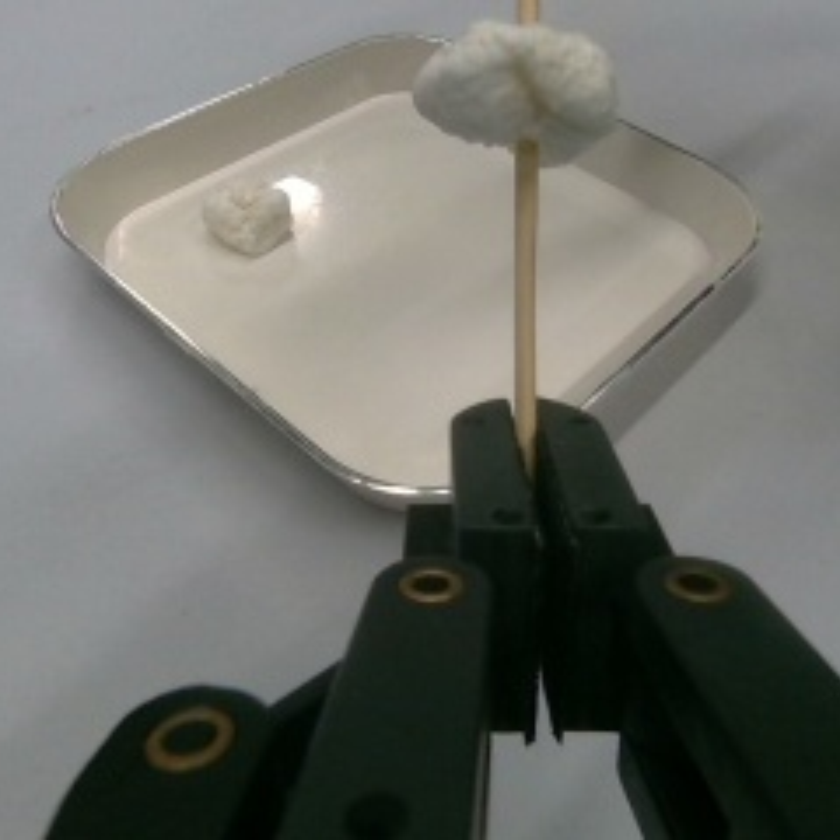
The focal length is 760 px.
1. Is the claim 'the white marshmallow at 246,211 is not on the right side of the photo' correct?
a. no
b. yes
b
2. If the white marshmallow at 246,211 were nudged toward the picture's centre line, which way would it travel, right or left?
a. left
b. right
b
